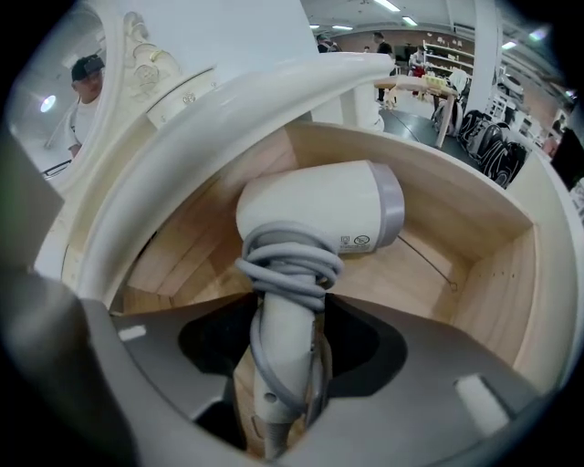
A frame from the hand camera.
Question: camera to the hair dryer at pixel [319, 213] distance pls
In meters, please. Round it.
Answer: 0.09 meters

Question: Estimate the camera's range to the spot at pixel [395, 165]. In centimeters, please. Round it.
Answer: 9 centimeters

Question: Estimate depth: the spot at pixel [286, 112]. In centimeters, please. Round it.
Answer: 7 centimeters

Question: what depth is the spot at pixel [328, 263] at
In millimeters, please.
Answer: 81 millimeters

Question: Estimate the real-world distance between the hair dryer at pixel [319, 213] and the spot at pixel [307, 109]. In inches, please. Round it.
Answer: 3 inches

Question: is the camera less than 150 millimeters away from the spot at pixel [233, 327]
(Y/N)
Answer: Y

